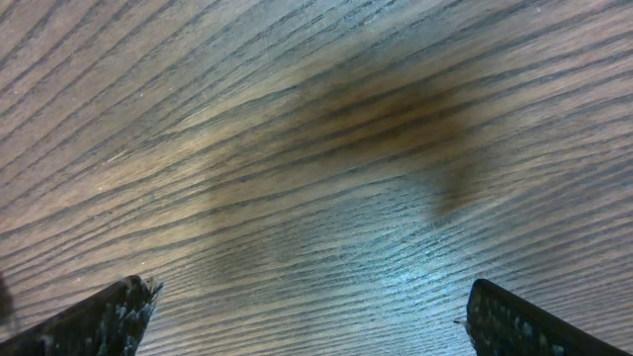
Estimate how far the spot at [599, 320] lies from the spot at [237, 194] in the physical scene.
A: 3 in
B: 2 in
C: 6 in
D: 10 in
C
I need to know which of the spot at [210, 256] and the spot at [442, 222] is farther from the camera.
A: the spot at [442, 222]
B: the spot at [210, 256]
B
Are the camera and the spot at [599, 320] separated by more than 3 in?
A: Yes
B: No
A
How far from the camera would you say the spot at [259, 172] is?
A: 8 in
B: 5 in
B
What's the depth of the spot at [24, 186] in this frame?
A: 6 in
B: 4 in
A
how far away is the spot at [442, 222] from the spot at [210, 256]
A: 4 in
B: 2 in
A
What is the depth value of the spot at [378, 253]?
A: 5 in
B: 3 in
A
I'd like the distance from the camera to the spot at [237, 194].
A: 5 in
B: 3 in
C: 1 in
A
